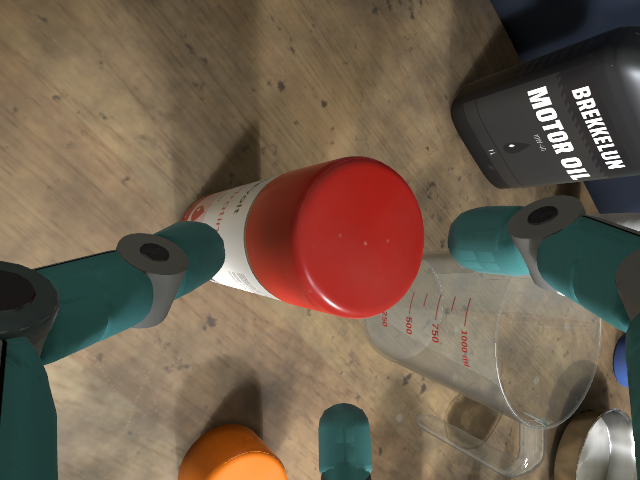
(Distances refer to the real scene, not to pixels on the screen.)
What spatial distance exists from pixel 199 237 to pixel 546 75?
0.331m

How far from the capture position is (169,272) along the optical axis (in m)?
0.118

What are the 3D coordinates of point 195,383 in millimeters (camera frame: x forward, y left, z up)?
(309, 88, -102)

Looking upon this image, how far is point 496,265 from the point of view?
13.3cm

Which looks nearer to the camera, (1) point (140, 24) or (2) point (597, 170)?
(1) point (140, 24)

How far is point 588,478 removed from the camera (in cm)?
55.6

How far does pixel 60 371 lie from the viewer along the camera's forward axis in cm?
26.7

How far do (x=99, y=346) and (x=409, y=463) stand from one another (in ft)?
0.986

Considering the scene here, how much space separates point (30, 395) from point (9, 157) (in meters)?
0.236

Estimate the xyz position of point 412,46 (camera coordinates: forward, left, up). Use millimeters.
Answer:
(414, -88, 184)

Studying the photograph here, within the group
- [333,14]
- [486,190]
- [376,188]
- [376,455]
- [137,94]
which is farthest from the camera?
[486,190]

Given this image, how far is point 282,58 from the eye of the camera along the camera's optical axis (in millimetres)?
344

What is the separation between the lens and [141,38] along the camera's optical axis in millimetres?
290

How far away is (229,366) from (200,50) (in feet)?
0.752

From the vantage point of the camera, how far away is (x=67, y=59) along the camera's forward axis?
0.268 m

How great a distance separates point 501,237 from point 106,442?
27.6cm

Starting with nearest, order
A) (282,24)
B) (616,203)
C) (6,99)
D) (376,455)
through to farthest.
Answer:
1. (6,99)
2. (282,24)
3. (376,455)
4. (616,203)

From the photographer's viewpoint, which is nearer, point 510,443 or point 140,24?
point 140,24

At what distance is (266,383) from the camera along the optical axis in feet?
1.107

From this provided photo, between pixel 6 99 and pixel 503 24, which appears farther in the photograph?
pixel 503 24

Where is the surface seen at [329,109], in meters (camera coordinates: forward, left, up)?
(0.366, -0.008, 0.110)

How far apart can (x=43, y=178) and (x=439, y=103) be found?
0.347 m

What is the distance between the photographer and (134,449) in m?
0.288
